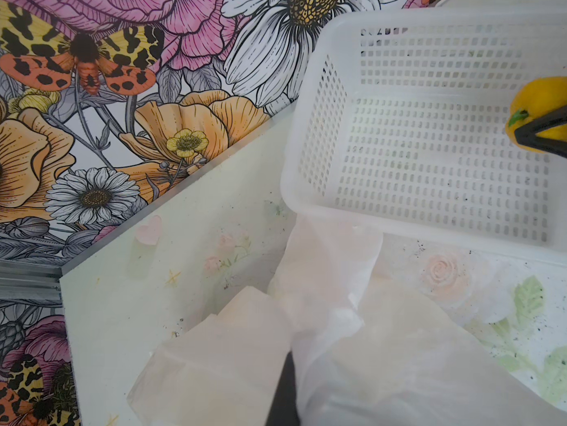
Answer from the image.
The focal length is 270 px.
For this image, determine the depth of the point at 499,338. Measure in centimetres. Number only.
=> 29.4
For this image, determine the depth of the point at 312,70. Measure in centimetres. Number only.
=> 34.7
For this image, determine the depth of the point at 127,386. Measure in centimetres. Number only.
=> 42.0
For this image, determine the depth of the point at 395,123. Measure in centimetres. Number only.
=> 39.7
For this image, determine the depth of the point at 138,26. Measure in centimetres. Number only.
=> 31.0
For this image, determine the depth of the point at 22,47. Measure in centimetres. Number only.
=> 28.4
